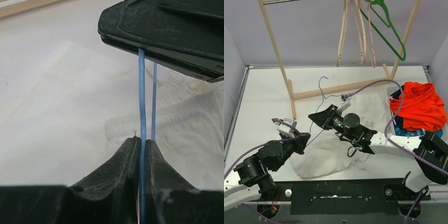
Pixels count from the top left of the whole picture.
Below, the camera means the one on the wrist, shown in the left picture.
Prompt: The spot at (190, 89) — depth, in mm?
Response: That's 360 mm.

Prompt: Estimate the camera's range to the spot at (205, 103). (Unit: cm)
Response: It's roughly 33.0 cm from the lens.

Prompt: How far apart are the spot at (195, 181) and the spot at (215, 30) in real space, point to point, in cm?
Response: Looks like 24.4 cm.

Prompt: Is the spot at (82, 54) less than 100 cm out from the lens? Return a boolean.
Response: True

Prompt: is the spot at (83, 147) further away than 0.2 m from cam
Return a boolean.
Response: True

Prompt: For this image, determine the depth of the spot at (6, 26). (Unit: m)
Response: About 0.435 m.

